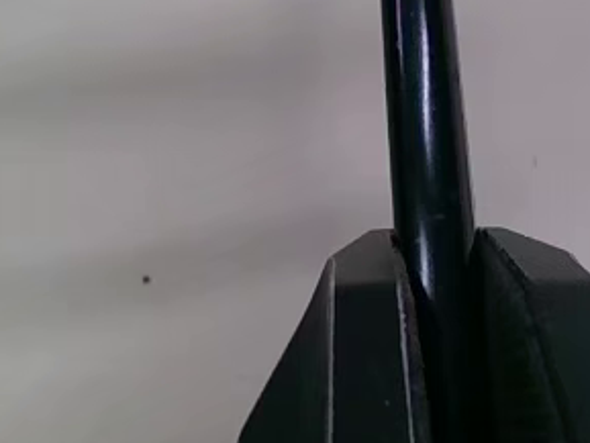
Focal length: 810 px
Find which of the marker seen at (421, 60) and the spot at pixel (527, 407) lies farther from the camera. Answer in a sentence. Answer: The marker seen at (421, 60), it's more distant.
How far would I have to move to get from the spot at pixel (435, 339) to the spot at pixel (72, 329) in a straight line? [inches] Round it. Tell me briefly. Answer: Best guess: 4 inches.
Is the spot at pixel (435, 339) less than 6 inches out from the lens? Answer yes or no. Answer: Yes.
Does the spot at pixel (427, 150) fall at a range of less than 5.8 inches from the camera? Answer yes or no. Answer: Yes.
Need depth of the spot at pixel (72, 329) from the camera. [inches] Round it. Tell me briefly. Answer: Around 7 inches.
